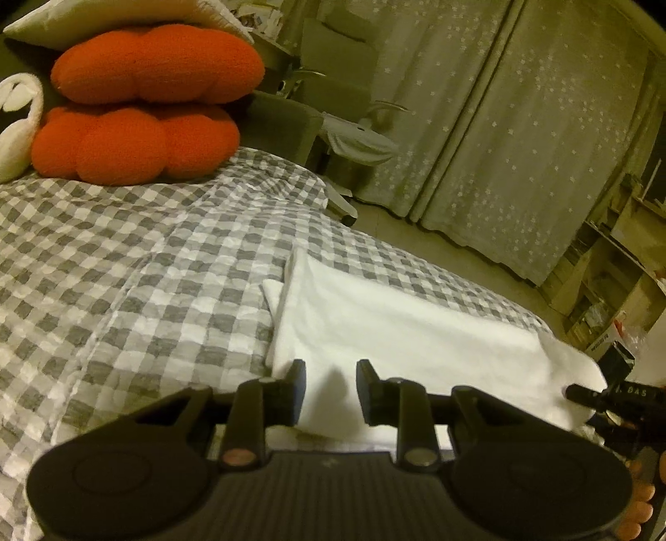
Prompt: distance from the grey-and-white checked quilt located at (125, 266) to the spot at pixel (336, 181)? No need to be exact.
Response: approx. 164 cm

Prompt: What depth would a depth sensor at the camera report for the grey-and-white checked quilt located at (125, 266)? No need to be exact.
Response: approx. 23 cm

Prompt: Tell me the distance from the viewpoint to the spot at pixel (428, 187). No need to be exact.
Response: approx. 171 cm

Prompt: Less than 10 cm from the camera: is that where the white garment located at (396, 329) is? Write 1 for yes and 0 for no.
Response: 0

